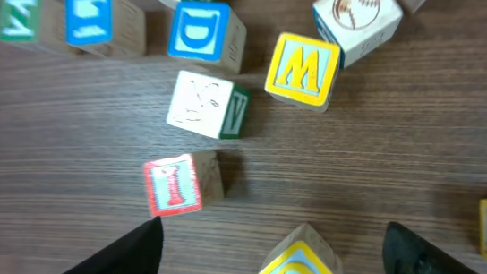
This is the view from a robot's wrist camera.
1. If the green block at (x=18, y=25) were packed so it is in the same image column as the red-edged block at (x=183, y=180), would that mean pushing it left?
No.
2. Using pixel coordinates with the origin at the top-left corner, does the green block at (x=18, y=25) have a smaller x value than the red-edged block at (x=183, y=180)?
Yes.
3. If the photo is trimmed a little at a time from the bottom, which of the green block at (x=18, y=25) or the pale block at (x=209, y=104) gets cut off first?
The pale block.
